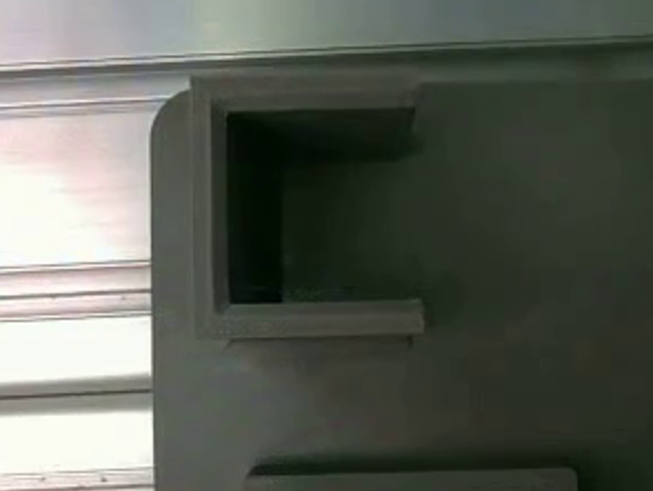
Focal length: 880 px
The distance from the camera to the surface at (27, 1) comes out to 17.8 centimeters.
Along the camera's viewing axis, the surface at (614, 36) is 17.3 centimeters out.
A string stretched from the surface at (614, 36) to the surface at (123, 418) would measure 12.2 centimeters.
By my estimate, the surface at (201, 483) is 16.1 centimeters from the camera.
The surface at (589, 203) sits 16.4 centimeters from the camera.
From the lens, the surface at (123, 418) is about 17.0 centimeters away.
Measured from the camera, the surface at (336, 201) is 16.6 centimeters away.
